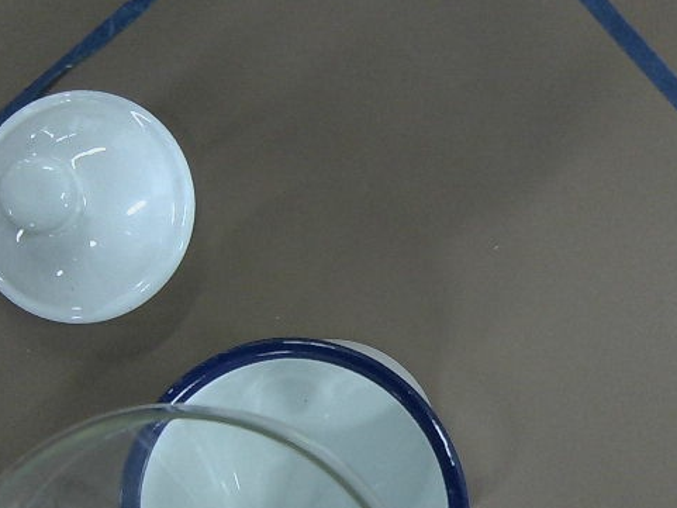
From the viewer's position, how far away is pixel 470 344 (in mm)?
293

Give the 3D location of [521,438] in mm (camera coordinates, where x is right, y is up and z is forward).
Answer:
(83, -83, 288)

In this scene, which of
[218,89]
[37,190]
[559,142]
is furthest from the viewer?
[218,89]

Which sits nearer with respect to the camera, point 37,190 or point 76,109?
point 37,190

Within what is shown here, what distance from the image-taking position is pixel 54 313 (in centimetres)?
30.2

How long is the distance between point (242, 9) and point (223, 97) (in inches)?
1.70

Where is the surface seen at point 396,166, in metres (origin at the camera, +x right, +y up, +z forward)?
(0.027, 0.040, 0.303)

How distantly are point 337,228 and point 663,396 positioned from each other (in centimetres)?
16.5

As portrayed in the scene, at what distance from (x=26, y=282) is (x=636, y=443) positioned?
0.284 m

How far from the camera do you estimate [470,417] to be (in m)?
0.291

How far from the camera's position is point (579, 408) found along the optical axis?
285mm

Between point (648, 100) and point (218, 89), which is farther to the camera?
point (218, 89)

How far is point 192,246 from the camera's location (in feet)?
1.030

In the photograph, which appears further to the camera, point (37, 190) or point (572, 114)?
point (572, 114)

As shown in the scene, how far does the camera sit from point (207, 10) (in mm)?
321

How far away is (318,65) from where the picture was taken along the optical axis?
312mm

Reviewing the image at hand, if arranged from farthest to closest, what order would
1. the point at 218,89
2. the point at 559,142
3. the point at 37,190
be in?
the point at 218,89
the point at 559,142
the point at 37,190

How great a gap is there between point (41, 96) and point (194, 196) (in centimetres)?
9.3

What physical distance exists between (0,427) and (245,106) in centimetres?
19.4

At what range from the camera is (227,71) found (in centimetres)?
31.7

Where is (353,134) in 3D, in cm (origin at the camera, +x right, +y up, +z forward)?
(0.7, 5.6, 30.7)

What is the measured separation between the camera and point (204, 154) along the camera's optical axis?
316 mm

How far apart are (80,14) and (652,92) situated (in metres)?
0.272
